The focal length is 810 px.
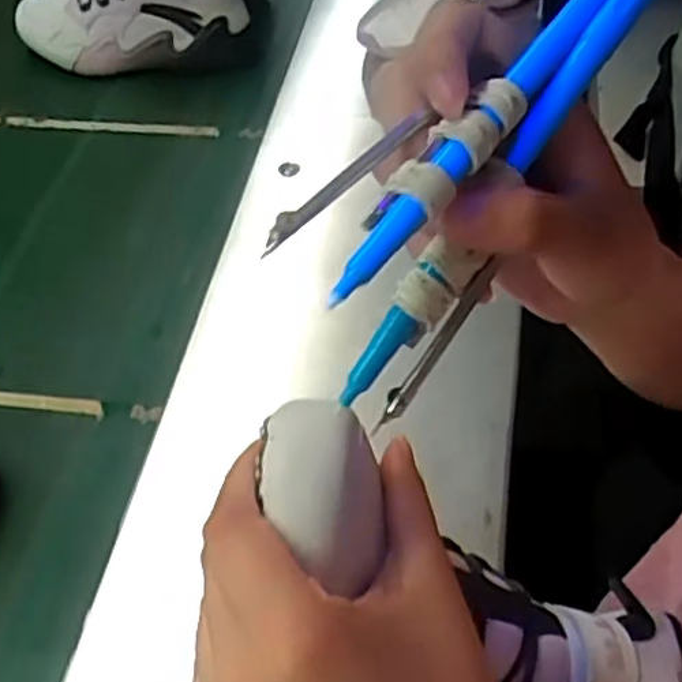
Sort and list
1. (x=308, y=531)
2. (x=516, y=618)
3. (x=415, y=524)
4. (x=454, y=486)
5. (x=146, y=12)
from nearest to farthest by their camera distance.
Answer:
(x=308, y=531) → (x=415, y=524) → (x=516, y=618) → (x=454, y=486) → (x=146, y=12)

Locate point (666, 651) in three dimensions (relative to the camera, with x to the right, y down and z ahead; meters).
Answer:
(0.128, 0.123, 0.312)

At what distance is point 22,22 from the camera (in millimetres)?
814

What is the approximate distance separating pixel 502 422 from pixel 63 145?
520mm

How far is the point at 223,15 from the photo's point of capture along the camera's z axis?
77.4 centimetres

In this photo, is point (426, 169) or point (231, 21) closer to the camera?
point (426, 169)

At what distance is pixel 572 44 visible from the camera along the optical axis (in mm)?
239

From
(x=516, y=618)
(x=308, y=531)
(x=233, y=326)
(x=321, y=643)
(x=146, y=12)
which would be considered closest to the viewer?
(x=321, y=643)

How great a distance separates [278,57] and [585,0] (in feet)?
2.178

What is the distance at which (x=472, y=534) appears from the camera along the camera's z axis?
0.487 metres

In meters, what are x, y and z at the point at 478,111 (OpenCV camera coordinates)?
(0.038, -0.064, 0.224)

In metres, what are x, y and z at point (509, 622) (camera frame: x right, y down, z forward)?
(0.062, 0.104, 0.295)

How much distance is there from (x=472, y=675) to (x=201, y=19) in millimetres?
689

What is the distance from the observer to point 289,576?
8.51 inches

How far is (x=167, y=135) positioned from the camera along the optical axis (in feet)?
2.543

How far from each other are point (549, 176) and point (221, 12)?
0.610 metres

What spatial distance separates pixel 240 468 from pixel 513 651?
0.420ft

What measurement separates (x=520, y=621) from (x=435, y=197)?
170 millimetres

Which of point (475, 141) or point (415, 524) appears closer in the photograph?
point (475, 141)

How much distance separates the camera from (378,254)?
21.0 centimetres

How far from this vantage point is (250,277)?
635 mm

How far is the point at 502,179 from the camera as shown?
0.233 metres

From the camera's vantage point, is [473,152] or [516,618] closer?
[473,152]
